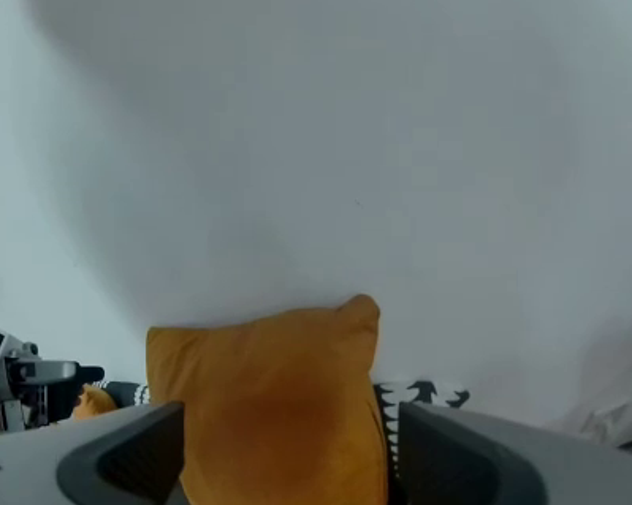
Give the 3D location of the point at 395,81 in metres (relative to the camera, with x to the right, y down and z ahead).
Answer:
(0.054, -0.114, 0.143)

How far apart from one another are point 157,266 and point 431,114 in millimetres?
329

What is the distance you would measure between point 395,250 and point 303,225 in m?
0.079

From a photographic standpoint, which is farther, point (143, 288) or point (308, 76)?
point (143, 288)

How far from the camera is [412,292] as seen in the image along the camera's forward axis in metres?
0.210

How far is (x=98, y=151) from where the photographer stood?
0.211 m

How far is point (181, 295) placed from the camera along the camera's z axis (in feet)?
0.940

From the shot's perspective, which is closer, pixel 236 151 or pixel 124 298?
pixel 236 151

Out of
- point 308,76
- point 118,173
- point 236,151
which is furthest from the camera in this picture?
point 118,173

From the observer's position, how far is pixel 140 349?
39.9 cm

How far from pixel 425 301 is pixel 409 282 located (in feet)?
0.086

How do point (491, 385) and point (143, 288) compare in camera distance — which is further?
point (143, 288)

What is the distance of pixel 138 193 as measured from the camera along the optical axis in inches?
8.93

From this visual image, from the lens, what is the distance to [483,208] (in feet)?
0.540

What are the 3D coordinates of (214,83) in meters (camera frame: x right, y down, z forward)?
(-0.076, -0.138, 0.164)

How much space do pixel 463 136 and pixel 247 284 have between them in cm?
23.1

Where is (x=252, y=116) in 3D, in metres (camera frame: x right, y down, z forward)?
(-0.046, -0.107, 0.172)

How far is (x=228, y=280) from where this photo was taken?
0.832 feet

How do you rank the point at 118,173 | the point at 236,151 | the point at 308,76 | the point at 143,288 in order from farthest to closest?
the point at 143,288, the point at 118,173, the point at 236,151, the point at 308,76

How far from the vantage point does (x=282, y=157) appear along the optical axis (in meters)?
0.183

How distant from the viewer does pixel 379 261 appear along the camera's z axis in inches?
8.06

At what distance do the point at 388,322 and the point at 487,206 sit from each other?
13.6 centimetres

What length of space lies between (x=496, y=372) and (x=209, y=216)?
360 millimetres
